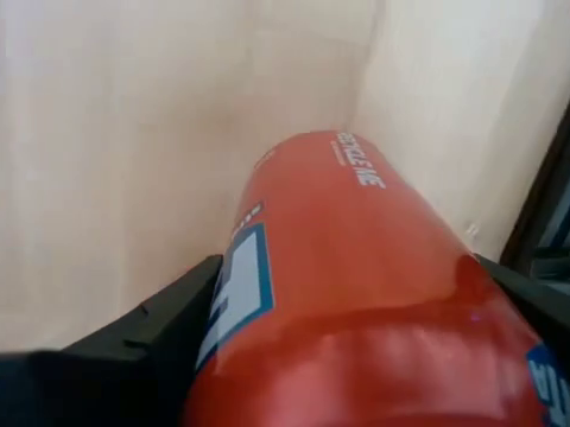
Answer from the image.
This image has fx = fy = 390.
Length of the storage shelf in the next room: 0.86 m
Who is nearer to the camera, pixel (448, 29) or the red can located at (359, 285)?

It's the red can located at (359, 285).

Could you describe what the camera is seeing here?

A shiny red container with white lettering and a blue-and-white patch fills the lower part of the view, with dark gripper parts on either side of it. Behind it is a pale, cream-coloured surface, and something dark runs along the right edge. The picture is a bit blurry.

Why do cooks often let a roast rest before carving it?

Resting helps the meat hold on to its juices when it is cut.

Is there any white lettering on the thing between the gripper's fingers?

Yes, there is white lettering printed on it.

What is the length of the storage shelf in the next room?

0.86 m

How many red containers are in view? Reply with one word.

One

